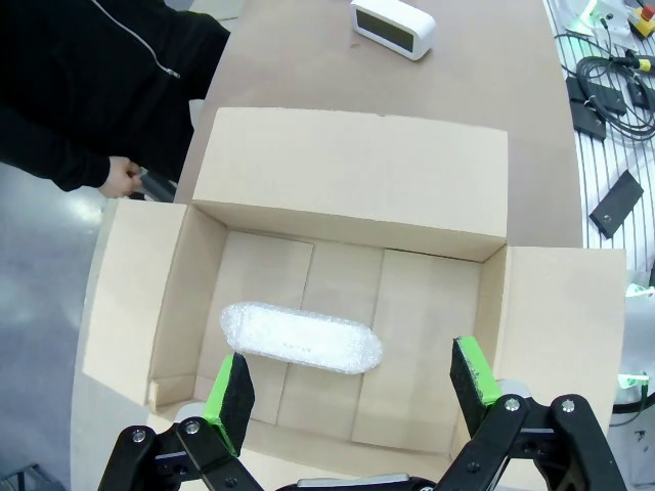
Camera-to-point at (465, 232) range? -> Maybe 0.351 m.
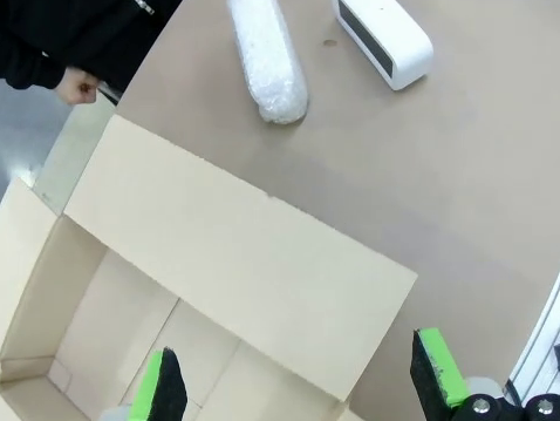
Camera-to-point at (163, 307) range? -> Maybe 0.482 m.
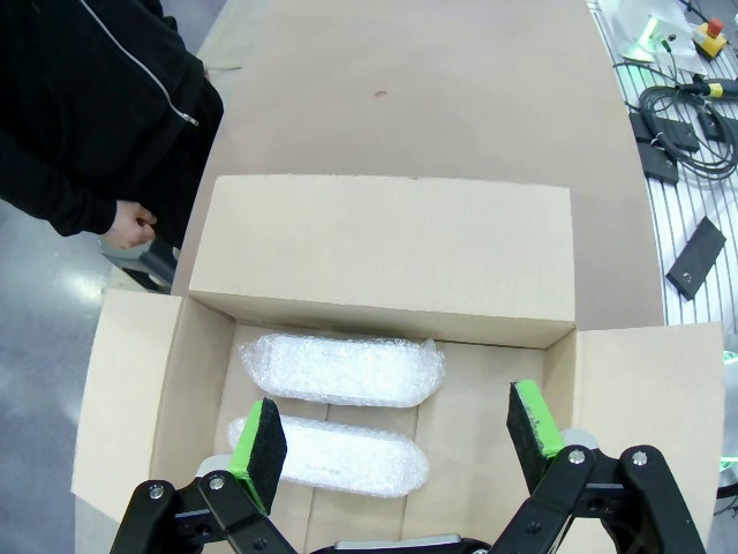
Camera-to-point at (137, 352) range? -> Maybe 0.361 m.
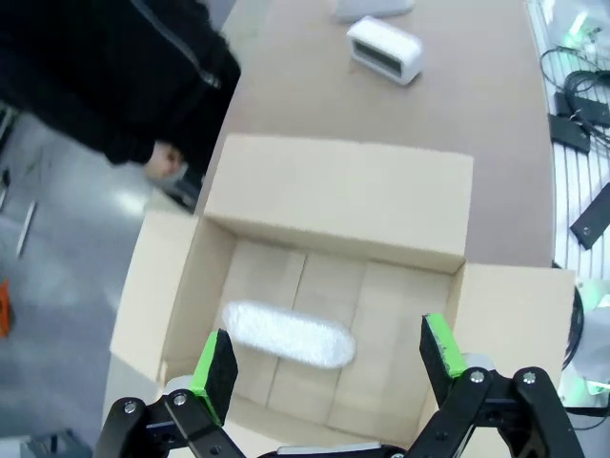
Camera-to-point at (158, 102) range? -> Maybe 0.648 m.
